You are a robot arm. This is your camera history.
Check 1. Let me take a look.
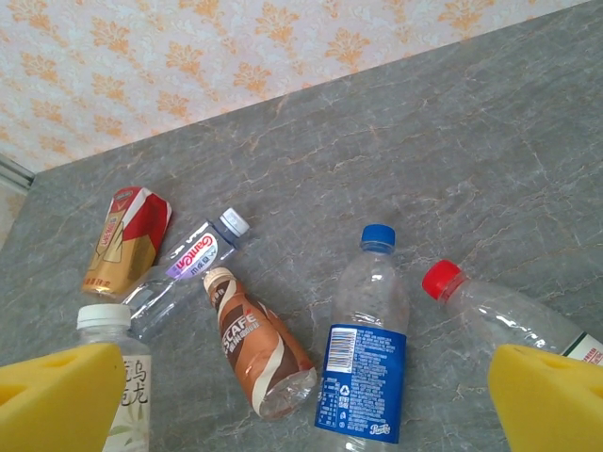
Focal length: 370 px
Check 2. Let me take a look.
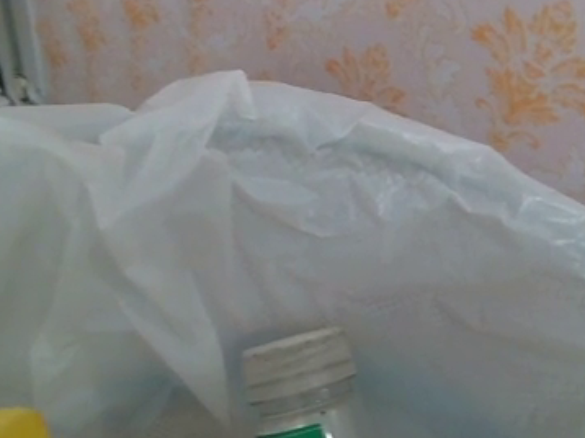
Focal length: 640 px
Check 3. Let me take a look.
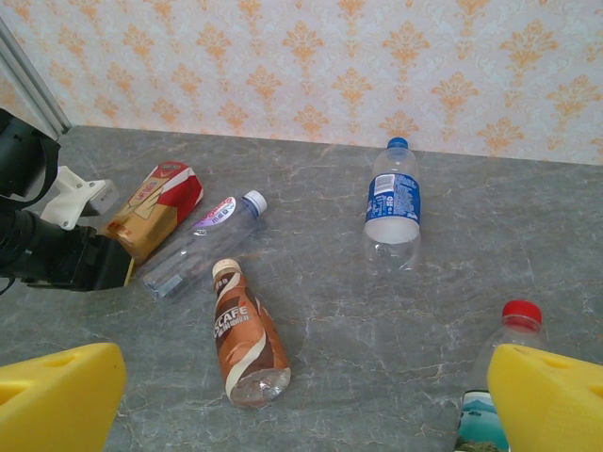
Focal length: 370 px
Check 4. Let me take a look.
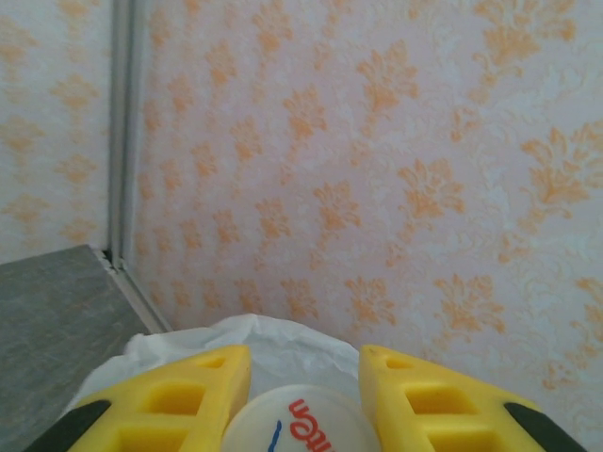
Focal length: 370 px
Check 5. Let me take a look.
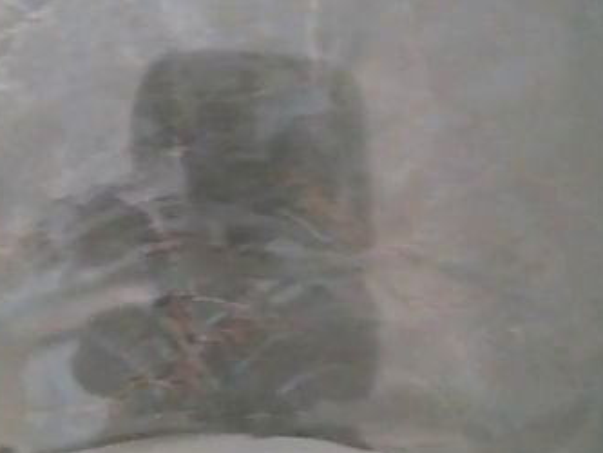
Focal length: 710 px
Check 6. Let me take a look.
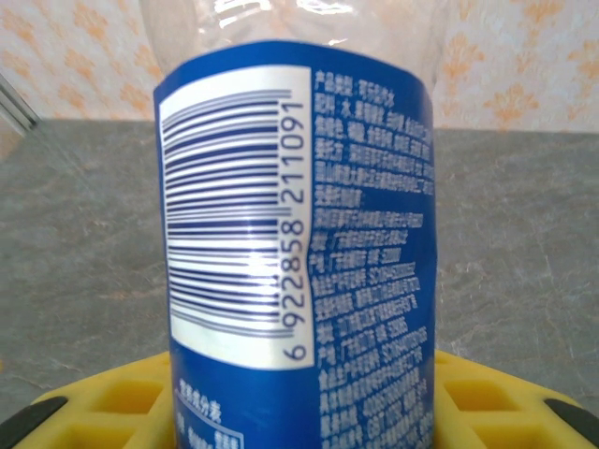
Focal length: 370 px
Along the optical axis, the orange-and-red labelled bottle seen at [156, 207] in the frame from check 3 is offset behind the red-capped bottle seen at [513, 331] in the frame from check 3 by 0.133 m.
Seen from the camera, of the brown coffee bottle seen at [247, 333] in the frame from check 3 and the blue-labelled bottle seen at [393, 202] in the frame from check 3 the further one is the blue-labelled bottle.
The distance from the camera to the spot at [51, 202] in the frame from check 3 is 0.379 m.
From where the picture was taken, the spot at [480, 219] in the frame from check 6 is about 0.399 m away.
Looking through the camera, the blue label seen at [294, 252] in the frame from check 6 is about 0.051 m away.
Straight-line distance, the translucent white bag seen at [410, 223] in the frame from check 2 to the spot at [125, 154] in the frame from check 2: 0.089 m.
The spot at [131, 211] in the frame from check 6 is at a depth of 0.500 m.
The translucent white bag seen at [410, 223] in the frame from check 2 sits 0.199 m from the camera.
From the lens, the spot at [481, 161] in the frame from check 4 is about 0.253 m away.
